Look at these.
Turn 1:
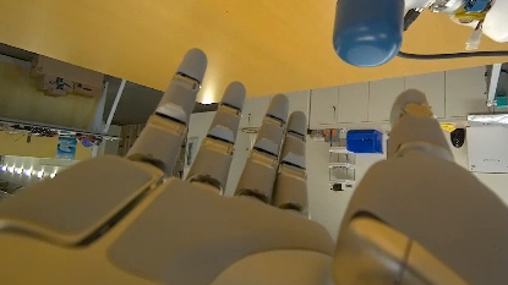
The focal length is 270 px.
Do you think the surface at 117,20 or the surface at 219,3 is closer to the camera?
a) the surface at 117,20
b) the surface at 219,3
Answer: b) the surface at 219,3
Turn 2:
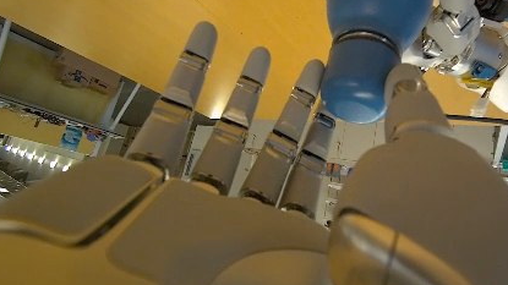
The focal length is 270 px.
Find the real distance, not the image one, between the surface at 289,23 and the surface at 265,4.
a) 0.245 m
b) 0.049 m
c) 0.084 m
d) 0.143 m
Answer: c) 0.084 m
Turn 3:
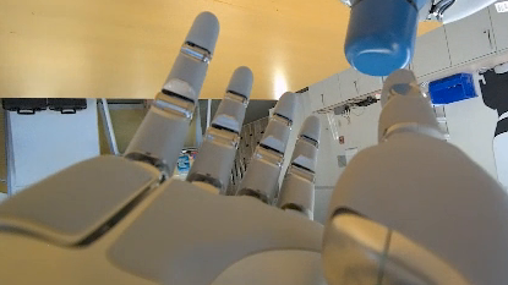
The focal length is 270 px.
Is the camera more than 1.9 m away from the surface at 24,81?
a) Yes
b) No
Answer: b) No
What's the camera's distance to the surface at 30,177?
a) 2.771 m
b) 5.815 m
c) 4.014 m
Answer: b) 5.815 m
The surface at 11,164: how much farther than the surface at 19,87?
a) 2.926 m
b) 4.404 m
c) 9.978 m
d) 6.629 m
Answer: b) 4.404 m
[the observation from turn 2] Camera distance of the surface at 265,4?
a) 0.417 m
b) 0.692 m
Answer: b) 0.692 m
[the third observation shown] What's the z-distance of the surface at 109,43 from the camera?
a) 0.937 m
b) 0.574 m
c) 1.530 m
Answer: a) 0.937 m
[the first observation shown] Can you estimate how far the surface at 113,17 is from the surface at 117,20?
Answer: 0.014 m
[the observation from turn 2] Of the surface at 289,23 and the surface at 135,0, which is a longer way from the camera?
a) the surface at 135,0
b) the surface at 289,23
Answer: a) the surface at 135,0
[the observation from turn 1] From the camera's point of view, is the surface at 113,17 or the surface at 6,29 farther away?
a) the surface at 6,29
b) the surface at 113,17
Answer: a) the surface at 6,29
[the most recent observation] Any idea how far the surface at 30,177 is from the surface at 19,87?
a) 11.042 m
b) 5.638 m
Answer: b) 5.638 m
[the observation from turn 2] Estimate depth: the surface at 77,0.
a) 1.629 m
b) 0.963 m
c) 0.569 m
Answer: b) 0.963 m
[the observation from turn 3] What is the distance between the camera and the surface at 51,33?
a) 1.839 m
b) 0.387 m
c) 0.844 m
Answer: c) 0.844 m
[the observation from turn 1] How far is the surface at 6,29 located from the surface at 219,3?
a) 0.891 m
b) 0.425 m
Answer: a) 0.891 m
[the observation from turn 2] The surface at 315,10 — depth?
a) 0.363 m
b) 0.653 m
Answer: b) 0.653 m
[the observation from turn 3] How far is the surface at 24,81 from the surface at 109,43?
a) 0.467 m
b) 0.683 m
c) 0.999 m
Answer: a) 0.467 m
